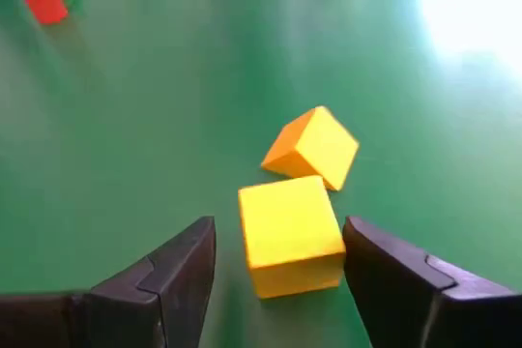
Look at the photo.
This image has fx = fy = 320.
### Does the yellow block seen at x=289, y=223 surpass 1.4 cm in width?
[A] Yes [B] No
[A]

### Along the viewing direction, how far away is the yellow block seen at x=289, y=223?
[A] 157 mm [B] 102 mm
[B]

